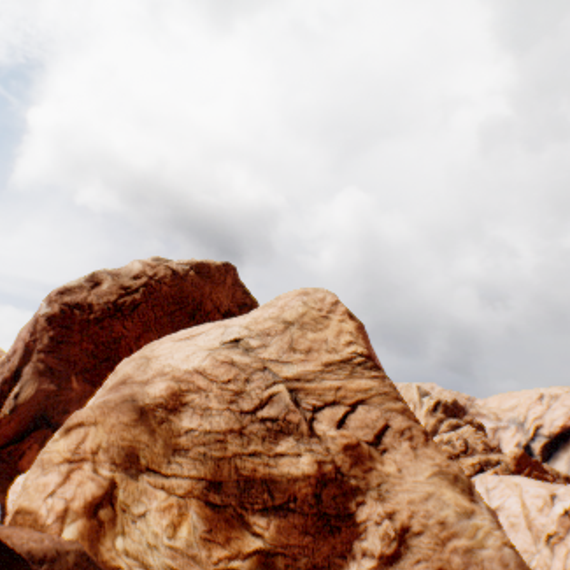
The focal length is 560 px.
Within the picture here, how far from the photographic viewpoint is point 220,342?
37021mm

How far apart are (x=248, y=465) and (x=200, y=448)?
2.44 meters

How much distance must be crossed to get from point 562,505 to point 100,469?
43.6 metres

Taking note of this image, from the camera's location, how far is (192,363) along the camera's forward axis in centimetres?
3204

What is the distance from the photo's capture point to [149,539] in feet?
85.4

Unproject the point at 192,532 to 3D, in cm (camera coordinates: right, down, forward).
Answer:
(-434, 1057, 2649)

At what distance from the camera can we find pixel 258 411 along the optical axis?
99.5ft

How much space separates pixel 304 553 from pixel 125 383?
13131mm

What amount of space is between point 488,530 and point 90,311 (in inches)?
1420

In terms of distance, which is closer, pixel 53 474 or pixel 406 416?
pixel 53 474

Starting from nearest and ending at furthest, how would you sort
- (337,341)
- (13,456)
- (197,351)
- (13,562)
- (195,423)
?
(13,562), (195,423), (197,351), (337,341), (13,456)

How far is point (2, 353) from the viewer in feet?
236

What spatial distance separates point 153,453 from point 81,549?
75.3ft

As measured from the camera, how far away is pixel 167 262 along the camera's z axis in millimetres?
60075

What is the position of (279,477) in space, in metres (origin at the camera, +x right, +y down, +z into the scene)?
(-0.52, 8.62, 27.93)

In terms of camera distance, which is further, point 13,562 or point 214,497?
point 214,497

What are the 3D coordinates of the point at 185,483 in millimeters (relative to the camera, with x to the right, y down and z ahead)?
(-4882, 8940, 27572)

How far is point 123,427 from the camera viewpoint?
29.5 m

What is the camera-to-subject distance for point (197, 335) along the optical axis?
126 ft

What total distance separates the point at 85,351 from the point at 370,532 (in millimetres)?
31167

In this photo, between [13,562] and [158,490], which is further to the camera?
[158,490]

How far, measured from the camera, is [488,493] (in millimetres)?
70318

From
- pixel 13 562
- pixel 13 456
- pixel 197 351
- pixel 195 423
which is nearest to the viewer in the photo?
pixel 13 562
